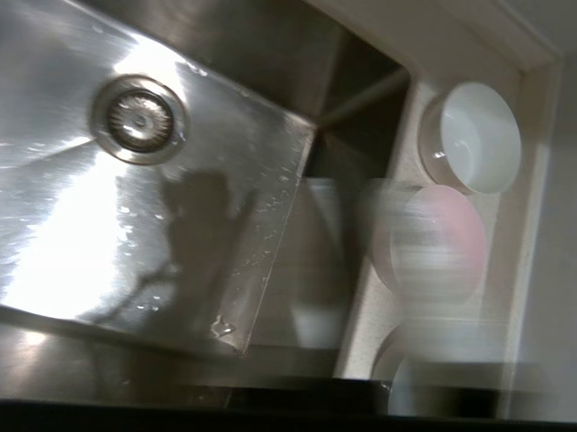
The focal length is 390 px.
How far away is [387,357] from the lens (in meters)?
0.38

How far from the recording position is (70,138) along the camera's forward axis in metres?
0.50

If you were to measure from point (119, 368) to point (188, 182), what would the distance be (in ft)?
0.83

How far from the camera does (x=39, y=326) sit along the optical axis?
1.512 feet

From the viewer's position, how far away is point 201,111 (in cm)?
57.1

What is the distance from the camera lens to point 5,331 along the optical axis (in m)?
0.45

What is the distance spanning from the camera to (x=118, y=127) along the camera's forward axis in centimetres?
52.3

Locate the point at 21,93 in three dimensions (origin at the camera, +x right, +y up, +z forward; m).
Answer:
(-0.320, 0.148, 0.481)

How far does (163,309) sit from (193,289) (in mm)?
46

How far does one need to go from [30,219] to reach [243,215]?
0.860 ft

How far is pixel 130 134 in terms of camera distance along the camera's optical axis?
0.53m

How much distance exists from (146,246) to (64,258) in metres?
0.09

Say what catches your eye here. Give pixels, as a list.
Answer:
- pink bowl (441,240)
- white bowl (474,138)

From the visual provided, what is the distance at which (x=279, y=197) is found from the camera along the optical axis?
24.01 inches

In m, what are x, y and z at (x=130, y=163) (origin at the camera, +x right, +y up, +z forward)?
(-0.208, 0.070, 0.524)
